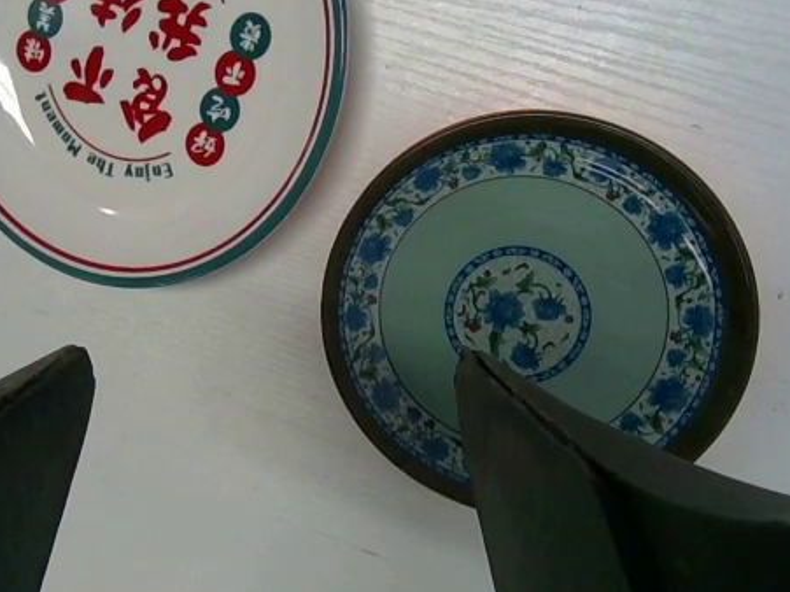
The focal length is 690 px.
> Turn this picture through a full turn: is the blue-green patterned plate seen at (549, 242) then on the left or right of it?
right
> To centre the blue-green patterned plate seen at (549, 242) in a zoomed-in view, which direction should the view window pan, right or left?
right
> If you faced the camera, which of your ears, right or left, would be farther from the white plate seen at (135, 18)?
left
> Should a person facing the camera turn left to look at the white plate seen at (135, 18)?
no
